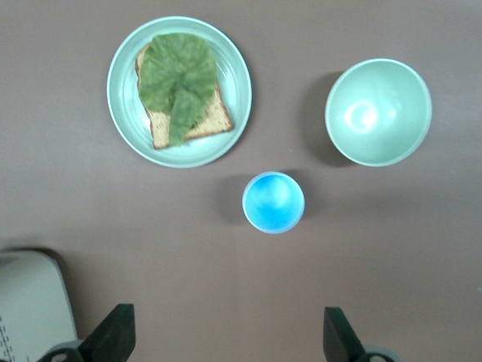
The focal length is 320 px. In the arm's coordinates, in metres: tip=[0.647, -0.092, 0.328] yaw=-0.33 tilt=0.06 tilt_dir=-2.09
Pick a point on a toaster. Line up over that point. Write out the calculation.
Toaster: at (19, 303)
Spot straight below the gripper: (245, 212)
Offset right in the image ≈ -0.289 m
Offset up in the image ≈ -0.095 m
Image right, in the arm's axes = (cos(yaw), sin(yaw)) = (cos(-0.33), sin(-0.33)) = (0.946, -0.324)
Image up, in the arm's axes = (-sin(yaw), cos(yaw)) = (0.324, 0.946)
Move = offset right · image right + offset up · image up = -0.289 · (0.946, -0.324) + (-0.095) · (0.324, 0.946) = (-0.304, 0.004) m
Goal = tip + move = (0.647, -0.092) + (-0.304, 0.004) = (0.343, -0.088) m
Length of the move = √((-0.304)² + 0.004²) = 0.304 m
Already lined up (within 0.02 m)? 0.304 ≥ 0.02, so no
